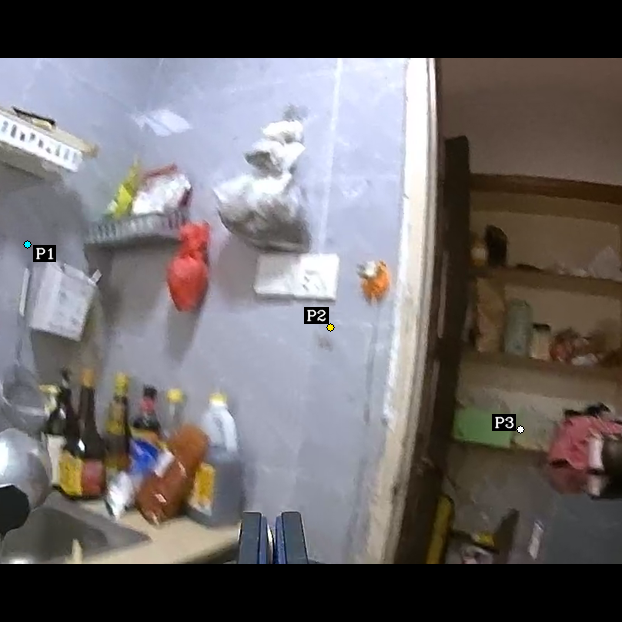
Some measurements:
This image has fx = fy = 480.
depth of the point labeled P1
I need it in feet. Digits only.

3.1

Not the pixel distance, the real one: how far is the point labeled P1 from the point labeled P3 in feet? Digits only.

6.4

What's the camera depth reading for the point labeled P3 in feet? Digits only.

6.2

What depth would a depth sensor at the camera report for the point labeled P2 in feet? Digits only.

3.0

